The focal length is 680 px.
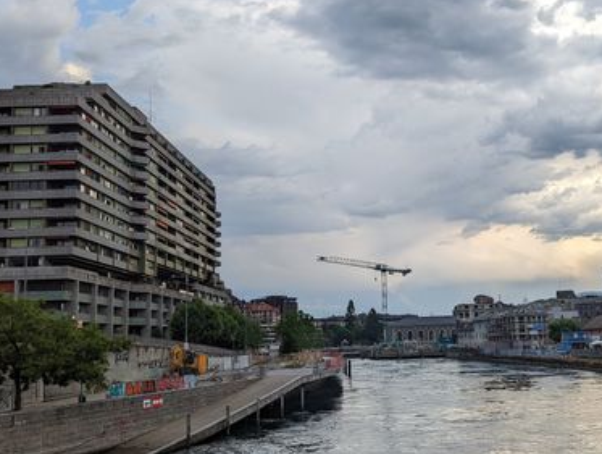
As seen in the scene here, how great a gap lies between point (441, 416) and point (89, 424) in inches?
1503

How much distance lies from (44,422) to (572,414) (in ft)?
169

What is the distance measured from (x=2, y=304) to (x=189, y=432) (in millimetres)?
17532

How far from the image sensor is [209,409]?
227ft

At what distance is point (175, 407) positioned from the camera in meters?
63.5

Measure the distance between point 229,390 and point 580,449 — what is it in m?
42.5

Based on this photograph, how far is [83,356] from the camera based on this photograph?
5218 cm

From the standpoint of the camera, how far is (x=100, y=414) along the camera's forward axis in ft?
172

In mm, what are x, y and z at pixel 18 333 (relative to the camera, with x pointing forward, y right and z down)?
(47919, -18967, 7283)

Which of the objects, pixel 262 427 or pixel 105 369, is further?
pixel 262 427

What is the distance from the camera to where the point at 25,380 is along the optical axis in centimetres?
4975

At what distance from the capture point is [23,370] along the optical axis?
48266 mm

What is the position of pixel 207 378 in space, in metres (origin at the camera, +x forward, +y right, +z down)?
(80.40, -10.82, 17.84)

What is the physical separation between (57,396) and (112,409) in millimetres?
11446

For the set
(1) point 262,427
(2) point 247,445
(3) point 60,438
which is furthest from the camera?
(1) point 262,427

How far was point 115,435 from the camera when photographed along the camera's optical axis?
2119 inches

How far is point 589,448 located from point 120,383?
3761cm

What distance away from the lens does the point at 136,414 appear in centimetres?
5678

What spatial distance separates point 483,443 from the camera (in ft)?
171

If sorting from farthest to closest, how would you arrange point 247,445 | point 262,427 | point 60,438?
point 262,427, point 247,445, point 60,438

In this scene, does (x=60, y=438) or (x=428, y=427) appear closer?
(x=60, y=438)

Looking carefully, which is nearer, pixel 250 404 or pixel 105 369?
pixel 105 369

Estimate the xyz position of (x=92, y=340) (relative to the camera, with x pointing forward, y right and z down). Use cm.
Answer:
(5331, -1571, 867)
